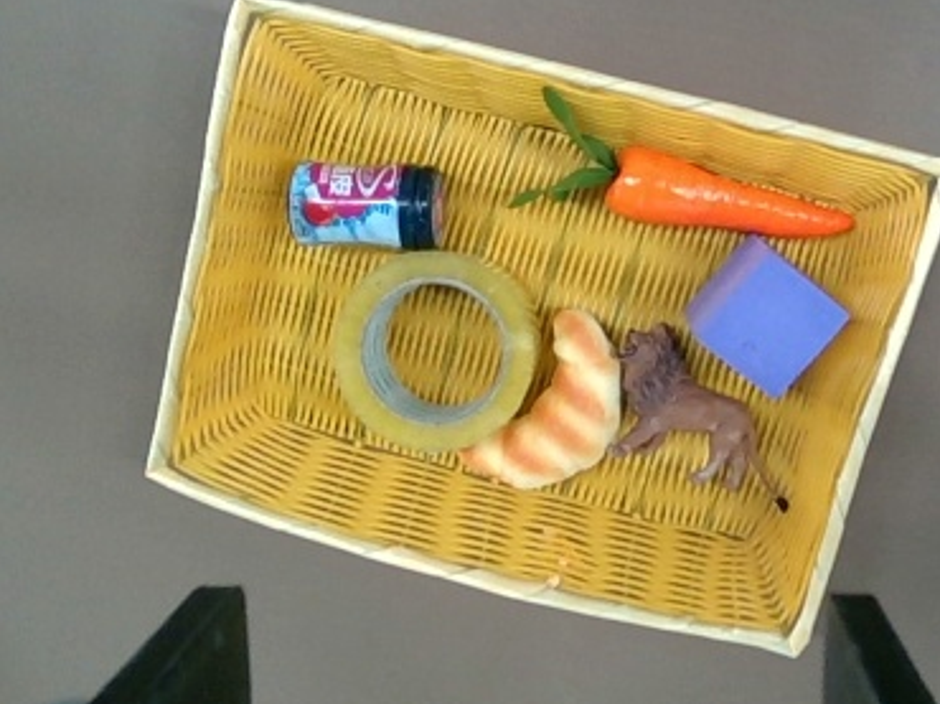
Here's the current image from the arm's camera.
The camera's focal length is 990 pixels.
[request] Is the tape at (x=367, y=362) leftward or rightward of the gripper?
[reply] left
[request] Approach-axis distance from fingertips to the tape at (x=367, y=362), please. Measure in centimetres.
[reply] 38.4
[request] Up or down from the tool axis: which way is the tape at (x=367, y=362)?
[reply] down
